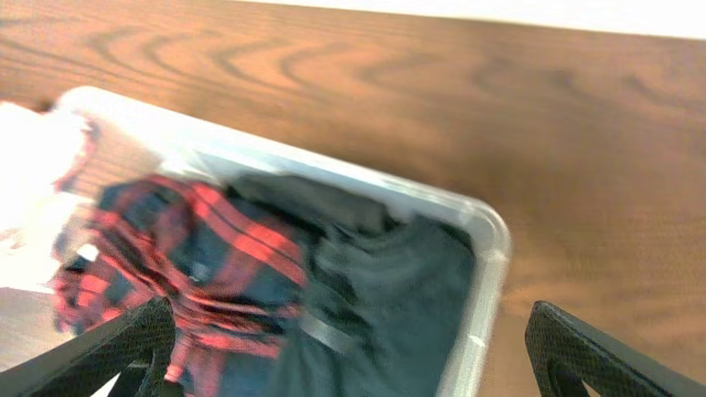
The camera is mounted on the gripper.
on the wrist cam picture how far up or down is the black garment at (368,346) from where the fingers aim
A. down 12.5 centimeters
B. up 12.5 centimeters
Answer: A.
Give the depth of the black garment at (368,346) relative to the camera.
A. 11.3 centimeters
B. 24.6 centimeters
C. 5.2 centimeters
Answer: B.
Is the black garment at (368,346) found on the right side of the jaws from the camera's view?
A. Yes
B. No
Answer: A.
